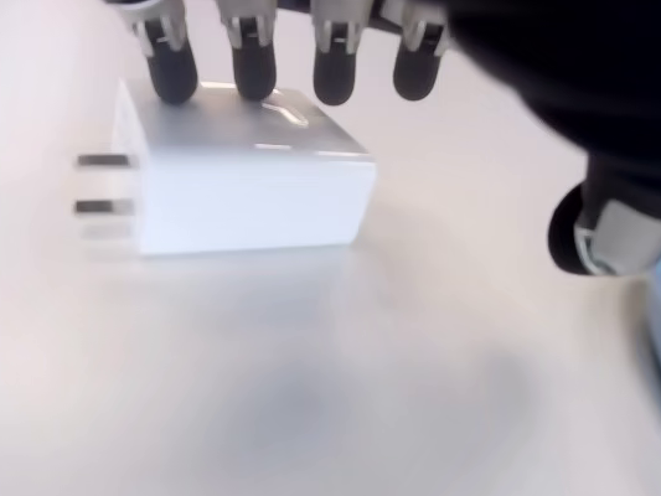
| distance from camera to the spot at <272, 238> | 6 inches. |
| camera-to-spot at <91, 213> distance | 5 inches. |
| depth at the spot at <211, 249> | 5 inches. |
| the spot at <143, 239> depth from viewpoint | 5 inches. |
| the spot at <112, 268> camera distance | 5 inches. |
